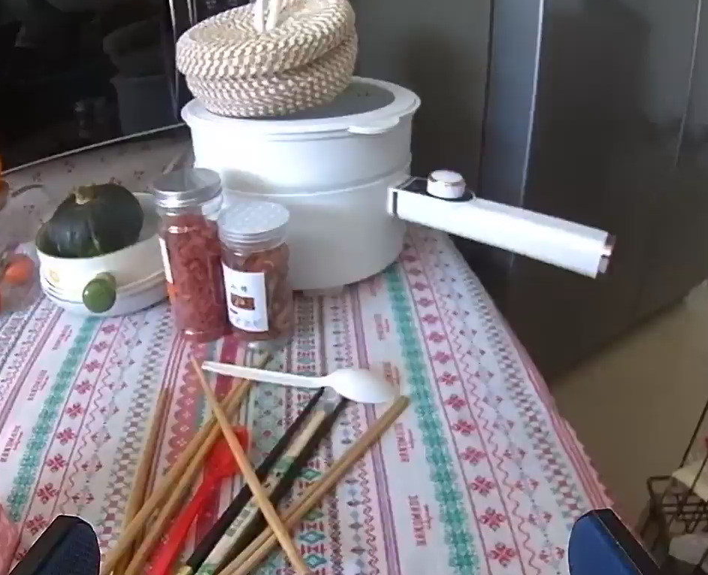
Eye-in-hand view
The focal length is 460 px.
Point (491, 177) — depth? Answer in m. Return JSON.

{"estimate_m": 0.654}

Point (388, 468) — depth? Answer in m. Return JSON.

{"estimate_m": 0.373}

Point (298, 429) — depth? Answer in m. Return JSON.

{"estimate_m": 0.404}

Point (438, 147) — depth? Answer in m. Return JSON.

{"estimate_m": 0.718}

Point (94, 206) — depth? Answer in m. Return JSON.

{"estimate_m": 0.507}

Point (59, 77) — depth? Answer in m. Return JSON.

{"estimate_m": 0.567}

